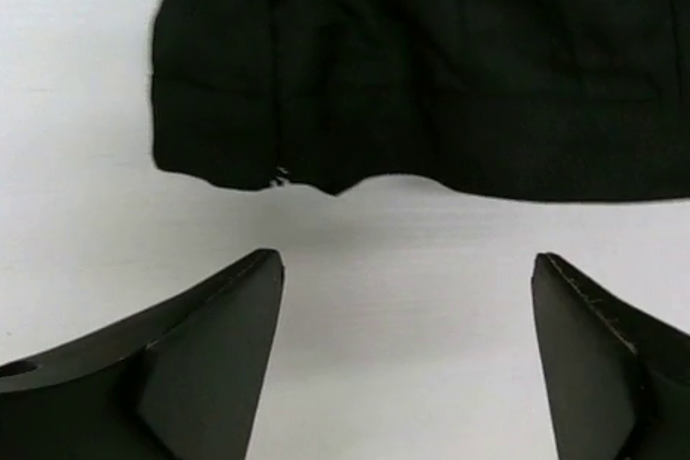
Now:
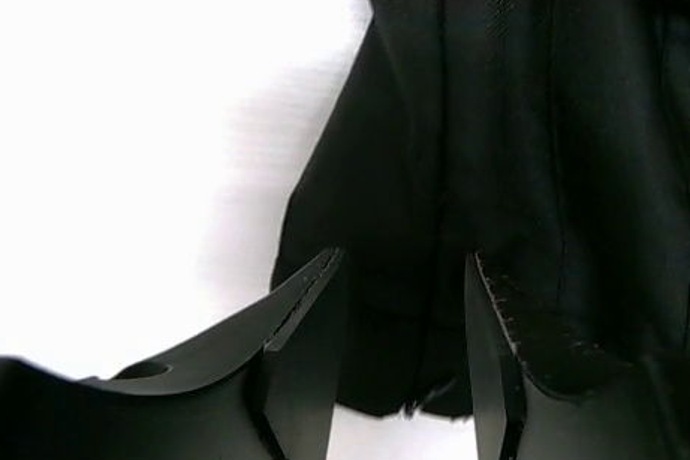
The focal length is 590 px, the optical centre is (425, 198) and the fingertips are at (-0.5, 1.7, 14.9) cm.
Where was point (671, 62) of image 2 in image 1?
out of view
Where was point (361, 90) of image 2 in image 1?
out of view
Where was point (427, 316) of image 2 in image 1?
[277, 98]
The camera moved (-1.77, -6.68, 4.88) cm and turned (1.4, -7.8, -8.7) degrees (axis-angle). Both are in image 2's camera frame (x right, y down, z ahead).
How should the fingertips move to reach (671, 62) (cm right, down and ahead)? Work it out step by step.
In image 1: out of view, so can't triangulate
Estimated depth ≈ 15.6 cm
Right of the camera = (x - centre x) · depth / focal length = (671 - 425) · 15.6 / 590 = 6.5 cm
Down from the camera = (y - centre y) · depth / focal length = (62 - 198) · 15.6 / 590 = -3.6 cm
From the fingertips = (right, down, depth) - fingertips = (6.5, -3.6, 15.6) - (-0.5, 1.7, 14.9) = (7.0, -5.3, 0.7) cm
Between the fingers? no
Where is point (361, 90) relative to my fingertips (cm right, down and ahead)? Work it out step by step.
In image 1: out of view, so can't triangulate
Estimated depth ≈ 16.1 cm
Right of the camera = (x - centre x) · depth / focal length = (361 - 425) · 16.1 / 590 = -1.7 cm
Down from the camera = (y - centre y) · depth / focal length = (90 - 198) · 16.1 / 590 = -2.9 cm
From the fingertips = (right, down, depth) - fingertips = (-1.7, -2.9, 16.1) - (-0.5, 1.7, 14.9) = (-1.2, -4.6, 1.2) cm
Between the fingers? no
